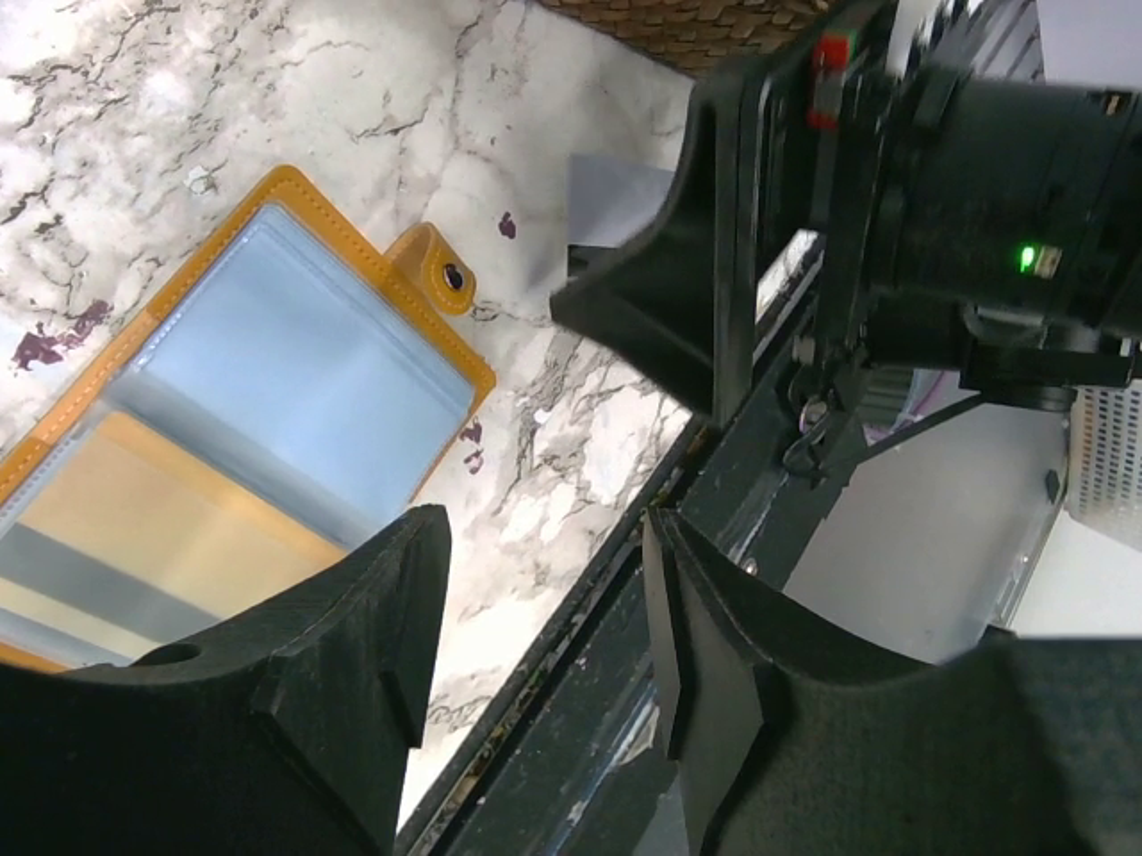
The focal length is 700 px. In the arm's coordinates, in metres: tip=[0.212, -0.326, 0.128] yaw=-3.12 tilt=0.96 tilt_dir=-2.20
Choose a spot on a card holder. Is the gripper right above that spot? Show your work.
Card holder: pixel (259, 423)
Going straight down, the gripper lands at: (346, 456)
Offset right in the picture ≈ -0.027 m
Offset up in the picture ≈ 0.014 m
Picture right, in the arm's axes = (cos(yaw), sin(yaw)) = (cos(-3.12), sin(-3.12)) = (-1.000, -0.022)
Picture up, in the arm's axes = (-sin(yaw), cos(yaw)) = (0.022, -1.000)
Move = offset right × picture right + offset up × picture up = -0.027 × (-1.000, -0.022) + 0.014 × (0.022, -1.000) = (0.027, -0.013) m
Goal = tip + move = (0.212, -0.326) + (0.027, -0.013) = (0.239, -0.339) m
Length of the move = √(0.027² + (-0.013)²) = 0.030 m
Lined up (within 0.02 m)? 0.030 ≥ 0.02, so no
